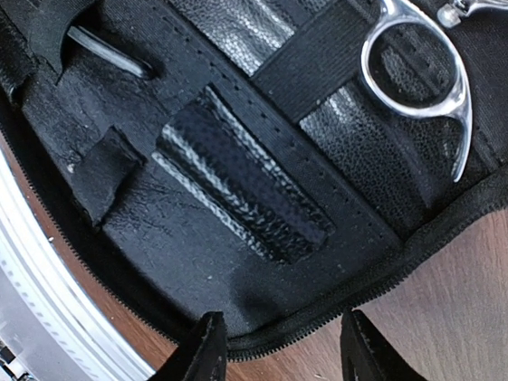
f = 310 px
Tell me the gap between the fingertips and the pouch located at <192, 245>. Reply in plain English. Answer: That's about 4.1 cm.
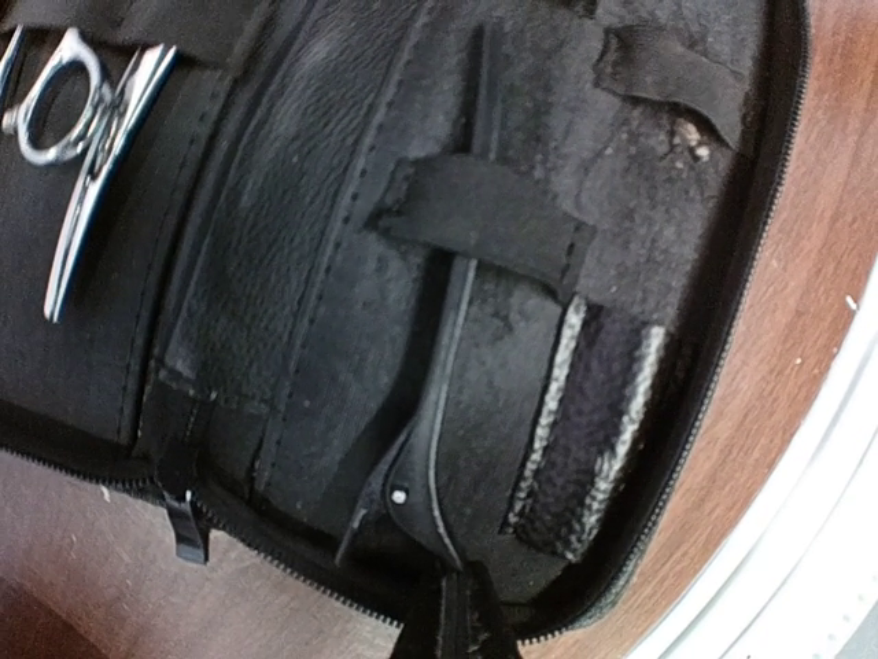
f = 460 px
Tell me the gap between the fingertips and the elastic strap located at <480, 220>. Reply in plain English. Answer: That's about 7.6 cm.
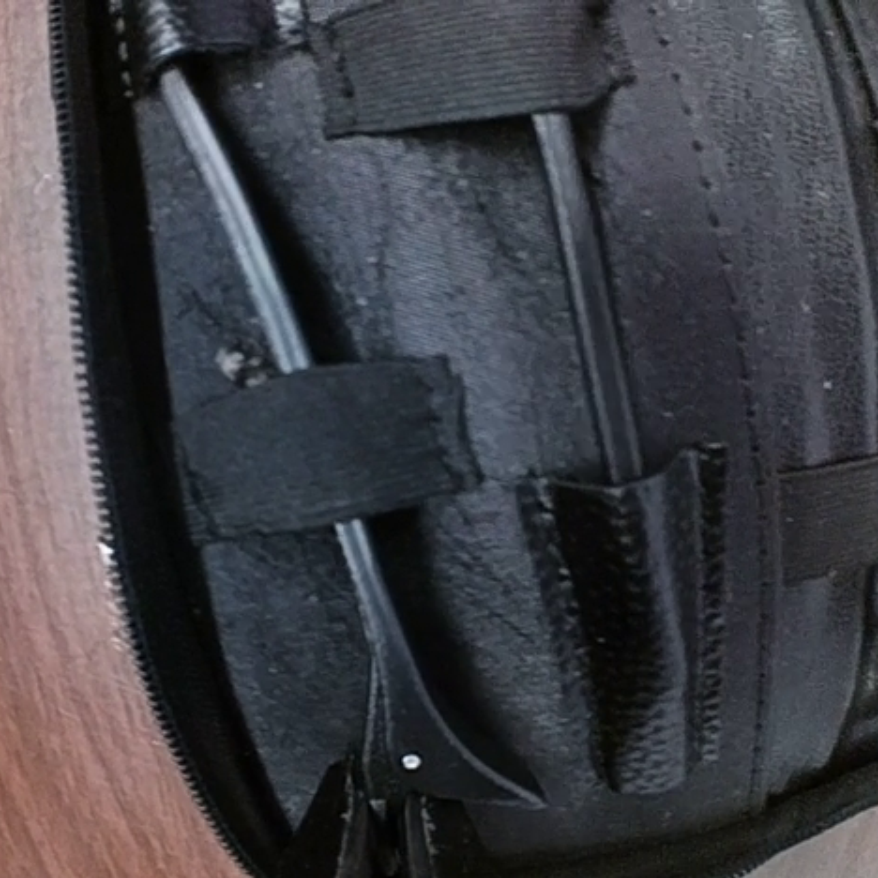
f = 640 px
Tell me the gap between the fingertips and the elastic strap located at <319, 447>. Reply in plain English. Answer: That's about 5.7 cm.
